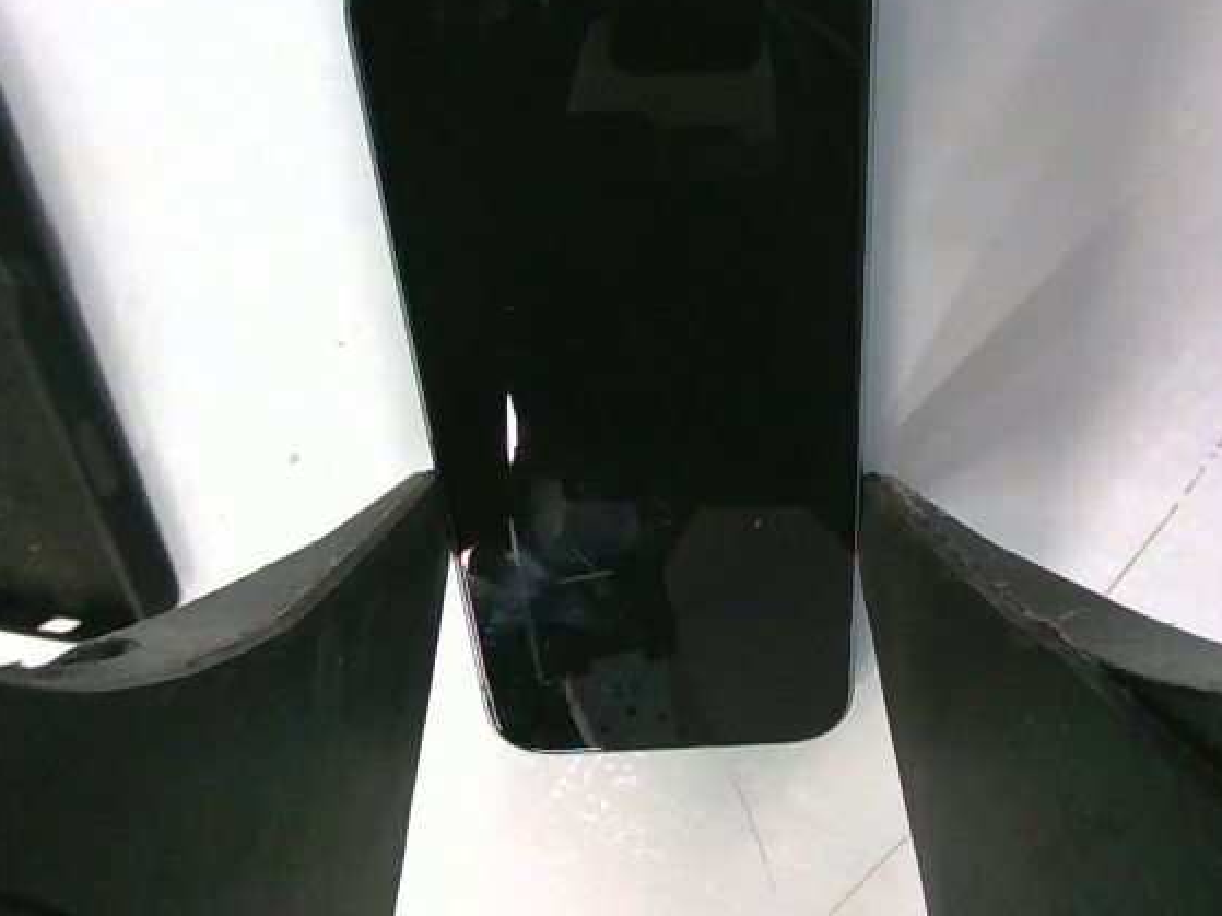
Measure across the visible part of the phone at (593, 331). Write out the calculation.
Real span: about 7.7 cm
Edges: (412, 344), (861, 312)
Apparent span = sqrt((861 - 412)^2 + (344 - 312)^2) = 450 px
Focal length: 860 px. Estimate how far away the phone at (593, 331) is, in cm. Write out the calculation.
Distance = focal length * real span / apparent span = 860 * 7.7 / 450 = 14.7 cm
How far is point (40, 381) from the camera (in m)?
0.199
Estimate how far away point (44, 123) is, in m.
0.179
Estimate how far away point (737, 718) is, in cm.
17.7
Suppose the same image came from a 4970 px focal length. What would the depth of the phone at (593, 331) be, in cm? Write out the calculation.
Distance = focal length * real span / apparent span = 4970 * 7.7 / 450 = 85.0 cm
